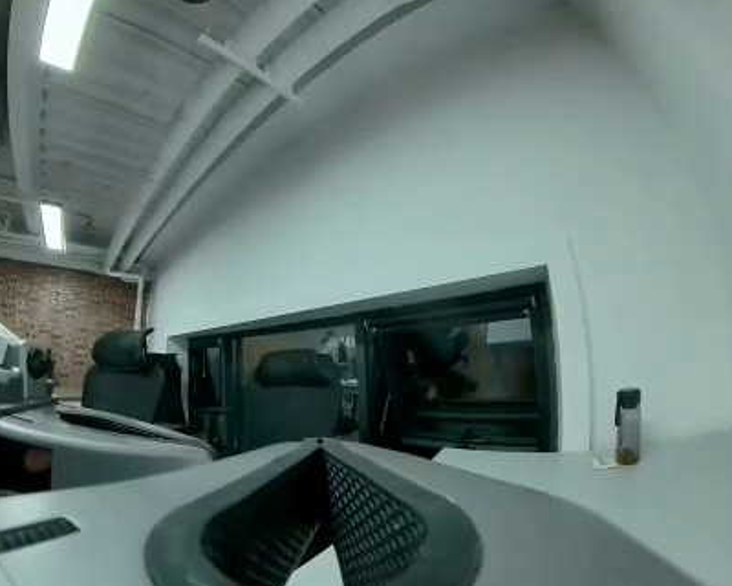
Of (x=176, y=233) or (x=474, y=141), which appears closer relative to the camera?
(x=474, y=141)

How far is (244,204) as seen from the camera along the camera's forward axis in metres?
2.055

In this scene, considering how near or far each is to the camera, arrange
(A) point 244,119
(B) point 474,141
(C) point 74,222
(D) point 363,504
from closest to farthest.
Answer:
(D) point 363,504, (B) point 474,141, (A) point 244,119, (C) point 74,222

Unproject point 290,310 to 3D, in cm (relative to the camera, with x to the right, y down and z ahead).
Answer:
(-42.7, 9.8, 152.2)

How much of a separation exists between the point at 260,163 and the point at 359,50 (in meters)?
1.147

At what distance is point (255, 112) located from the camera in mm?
1321

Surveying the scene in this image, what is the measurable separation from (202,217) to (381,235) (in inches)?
87.92

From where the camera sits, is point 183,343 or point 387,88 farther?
point 183,343

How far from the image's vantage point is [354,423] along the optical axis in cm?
167.5

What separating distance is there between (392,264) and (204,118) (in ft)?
4.314

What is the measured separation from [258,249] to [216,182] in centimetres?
97.6

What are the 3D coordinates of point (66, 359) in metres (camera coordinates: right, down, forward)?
(-3.833, 0.843, 2.298)

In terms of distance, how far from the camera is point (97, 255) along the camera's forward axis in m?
2.734

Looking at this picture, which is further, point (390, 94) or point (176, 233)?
point (176, 233)

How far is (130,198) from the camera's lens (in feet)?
5.936

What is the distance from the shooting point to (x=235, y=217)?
2.105 metres

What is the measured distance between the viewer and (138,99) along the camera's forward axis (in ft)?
4.523

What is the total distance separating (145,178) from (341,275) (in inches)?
67.32

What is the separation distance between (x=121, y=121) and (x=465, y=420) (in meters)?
3.315

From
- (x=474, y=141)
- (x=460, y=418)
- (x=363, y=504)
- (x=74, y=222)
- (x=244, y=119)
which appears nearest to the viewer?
(x=363, y=504)

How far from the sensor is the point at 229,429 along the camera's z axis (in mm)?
2237

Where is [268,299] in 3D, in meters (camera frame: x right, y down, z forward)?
(-0.609, 0.038, 1.658)

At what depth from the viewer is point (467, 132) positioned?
1.124m
